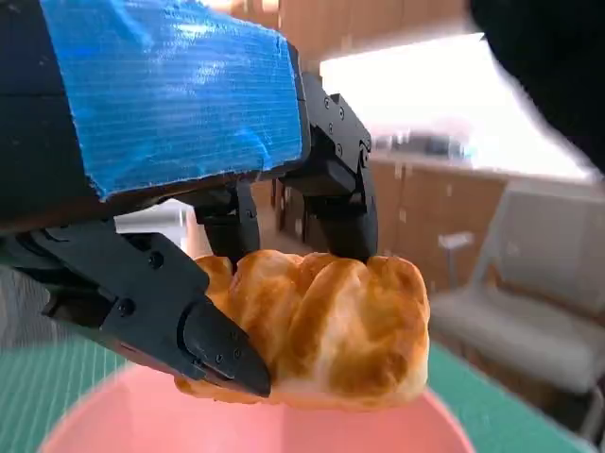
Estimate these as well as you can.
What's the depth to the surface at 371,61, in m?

2.384m, roughly.

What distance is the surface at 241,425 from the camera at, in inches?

Depth: 9.9in.

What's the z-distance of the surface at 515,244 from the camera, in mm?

Roughly 1382mm.

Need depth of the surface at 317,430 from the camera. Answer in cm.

Close to 24.9cm.

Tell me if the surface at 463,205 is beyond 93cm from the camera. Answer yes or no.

yes

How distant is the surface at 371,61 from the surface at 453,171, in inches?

About 40.8in, straight-line.

